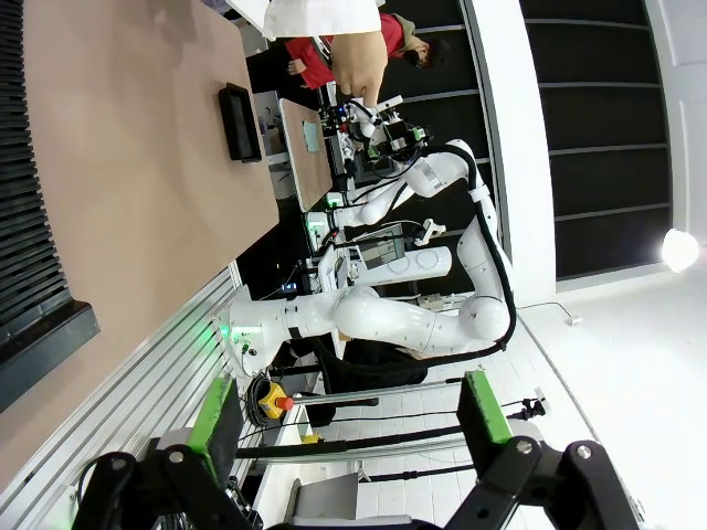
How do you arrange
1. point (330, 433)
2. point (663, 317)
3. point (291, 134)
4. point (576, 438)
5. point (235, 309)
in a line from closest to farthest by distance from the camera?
point (235, 309) < point (291, 134) < point (576, 438) < point (330, 433) < point (663, 317)

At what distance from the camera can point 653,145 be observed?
4.232 metres

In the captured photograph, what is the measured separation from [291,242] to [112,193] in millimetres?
1696

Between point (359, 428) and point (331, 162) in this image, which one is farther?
point (359, 428)

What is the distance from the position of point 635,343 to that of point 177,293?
14.582 ft

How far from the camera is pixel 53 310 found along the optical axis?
0.284 meters

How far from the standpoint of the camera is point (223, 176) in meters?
0.785

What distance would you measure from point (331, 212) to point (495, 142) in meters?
3.119

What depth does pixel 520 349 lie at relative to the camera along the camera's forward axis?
403.6 cm

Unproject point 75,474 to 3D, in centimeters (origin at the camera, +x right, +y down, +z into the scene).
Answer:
(-38.9, 28.5, 41.2)

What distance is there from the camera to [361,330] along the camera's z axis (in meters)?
0.939

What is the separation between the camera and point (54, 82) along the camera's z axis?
0.319 meters

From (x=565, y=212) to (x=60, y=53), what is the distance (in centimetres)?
537.9

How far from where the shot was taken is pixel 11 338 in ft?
0.755

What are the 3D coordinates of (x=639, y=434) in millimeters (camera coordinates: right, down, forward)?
(2283, 1305, 2420)

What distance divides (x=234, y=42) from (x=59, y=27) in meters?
0.694

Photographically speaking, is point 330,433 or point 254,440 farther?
point 330,433

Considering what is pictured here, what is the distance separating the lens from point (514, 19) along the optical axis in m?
3.743

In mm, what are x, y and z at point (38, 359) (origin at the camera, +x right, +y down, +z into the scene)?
(-251, 71, 244)

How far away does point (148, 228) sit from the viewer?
505mm

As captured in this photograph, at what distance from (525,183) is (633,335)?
2184mm

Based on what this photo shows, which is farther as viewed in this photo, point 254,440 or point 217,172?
point 254,440

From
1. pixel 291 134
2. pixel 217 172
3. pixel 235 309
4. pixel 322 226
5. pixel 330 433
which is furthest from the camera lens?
pixel 330 433
